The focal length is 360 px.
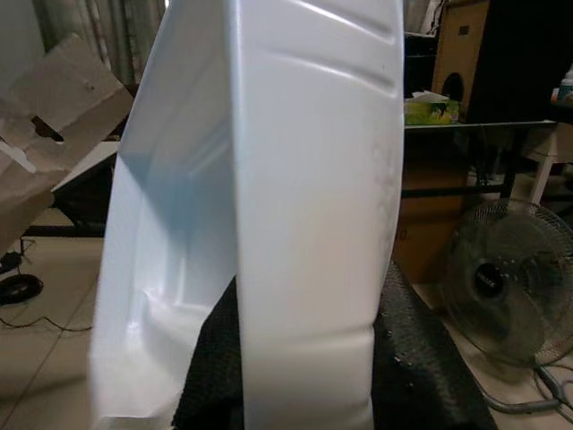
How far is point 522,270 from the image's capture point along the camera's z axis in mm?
1041

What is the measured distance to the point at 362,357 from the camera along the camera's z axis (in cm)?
6.0

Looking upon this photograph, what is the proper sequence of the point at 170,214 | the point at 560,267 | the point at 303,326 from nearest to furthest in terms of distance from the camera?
the point at 303,326
the point at 170,214
the point at 560,267

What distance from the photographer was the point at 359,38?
0.203 ft

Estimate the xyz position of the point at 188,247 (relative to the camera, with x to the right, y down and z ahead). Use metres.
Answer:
(-0.063, 0.025, 0.243)

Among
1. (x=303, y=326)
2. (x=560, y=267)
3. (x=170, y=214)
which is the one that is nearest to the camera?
(x=303, y=326)

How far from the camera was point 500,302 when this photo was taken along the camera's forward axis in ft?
3.41

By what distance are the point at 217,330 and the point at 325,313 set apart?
0.02 meters

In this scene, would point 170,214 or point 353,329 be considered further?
point 170,214

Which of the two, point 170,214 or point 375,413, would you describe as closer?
point 375,413

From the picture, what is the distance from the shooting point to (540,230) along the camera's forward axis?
98.9 cm

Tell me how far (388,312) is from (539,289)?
120.5 centimetres

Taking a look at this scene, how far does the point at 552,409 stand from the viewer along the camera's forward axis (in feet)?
3.37

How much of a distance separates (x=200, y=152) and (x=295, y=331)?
16.3 centimetres

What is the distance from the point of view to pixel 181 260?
25.2 centimetres

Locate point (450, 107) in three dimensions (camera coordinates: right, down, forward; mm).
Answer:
(519, -317, 1094)

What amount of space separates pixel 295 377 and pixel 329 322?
1.0 centimetres

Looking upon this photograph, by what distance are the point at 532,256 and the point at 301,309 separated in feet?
3.93

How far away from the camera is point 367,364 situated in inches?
2.38

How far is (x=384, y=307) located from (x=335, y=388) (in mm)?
16

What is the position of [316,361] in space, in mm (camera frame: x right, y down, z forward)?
(6, 25, 58)

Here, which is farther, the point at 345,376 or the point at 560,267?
the point at 560,267

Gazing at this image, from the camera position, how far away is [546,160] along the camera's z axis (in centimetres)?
117.4
